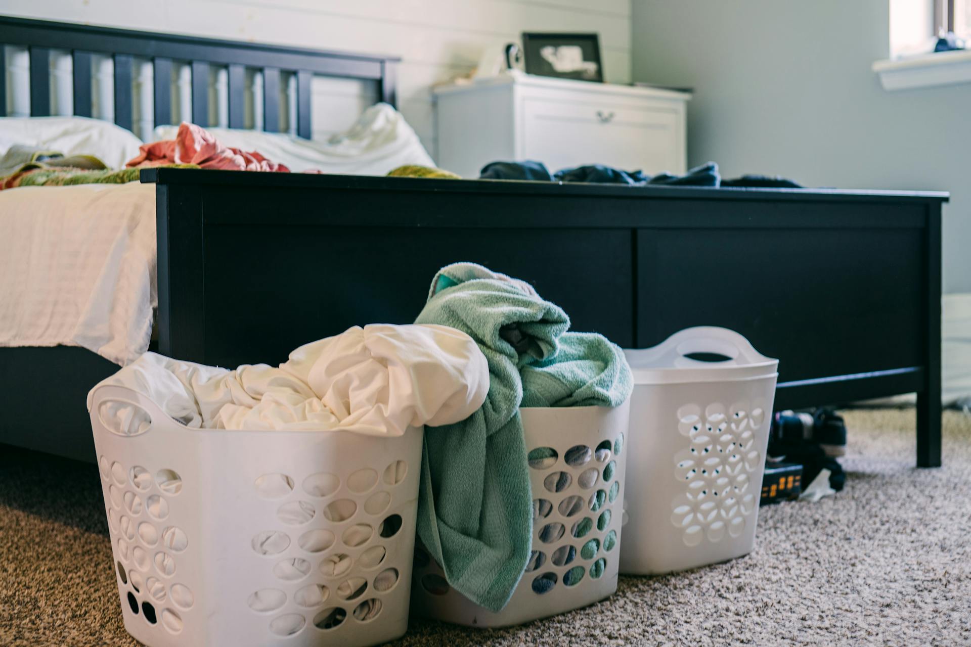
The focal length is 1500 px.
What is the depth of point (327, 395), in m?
2.213
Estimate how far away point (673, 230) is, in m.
2.980
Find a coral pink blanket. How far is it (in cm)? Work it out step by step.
Location: (201, 152)
Opposite edges: (141, 146), (289, 170)
Apparent span = √((289 - 141)² + (170 - 146)²) = 150 px
Real span ≈ 29.8 cm
Depth = focal length · real span / apparent span = 1500 · 29.8 / 150 = 298.0 cm
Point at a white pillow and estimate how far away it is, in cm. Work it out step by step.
Location: (340, 150)
Opposite edges: (156, 139), (424, 146)
Apparent span = √((424 - 156)² + (146 - 139)²) = 268 px
Real span ≈ 75.8 cm
Depth = focal length · real span / apparent span = 1500 · 75.8 / 268 = 424.3 cm
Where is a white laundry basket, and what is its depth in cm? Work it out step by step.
Location: (694, 451)
Opposite edges: (675, 569), (716, 329)
Apparent span = √((716 - 675)² + (569 - 329)²) = 243 px
Real span ≈ 42.2 cm
Depth = focal length · real span / apparent span = 1500 · 42.2 / 243 = 260.5 cm
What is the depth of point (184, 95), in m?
4.301
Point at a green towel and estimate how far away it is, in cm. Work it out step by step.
Location: (494, 432)
Opposite edges: (465, 596), (529, 287)
Apparent span = √((529 - 465)² + (596 - 287)²) = 316 px
Real span ≈ 48.0 cm
Depth = focal length · real span / apparent span = 1500 · 48.0 / 316 = 227.8 cm
